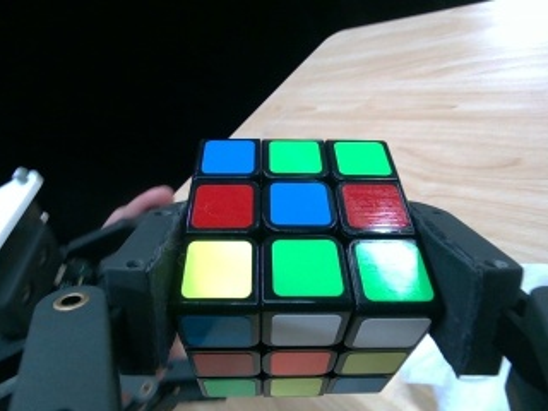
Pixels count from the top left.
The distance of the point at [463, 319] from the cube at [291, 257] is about 0.037 m.
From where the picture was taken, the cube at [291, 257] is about 0.088 m away.
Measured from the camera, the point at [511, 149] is 0.275 m away.
